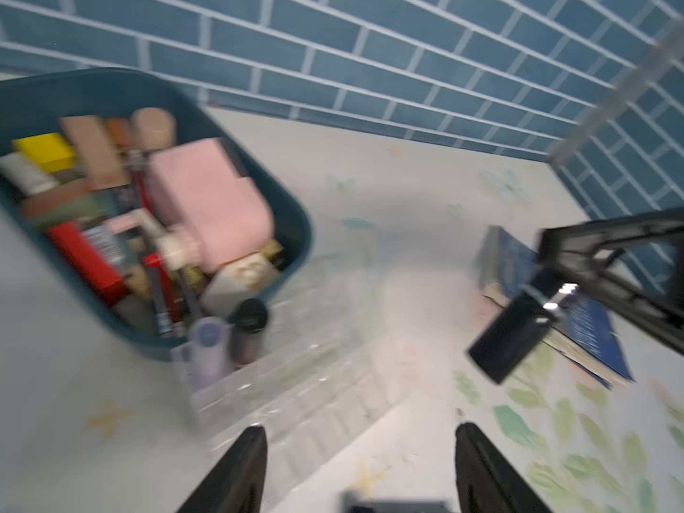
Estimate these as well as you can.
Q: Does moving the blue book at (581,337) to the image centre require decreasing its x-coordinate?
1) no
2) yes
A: 2
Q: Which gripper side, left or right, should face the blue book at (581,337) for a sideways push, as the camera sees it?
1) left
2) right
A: 2
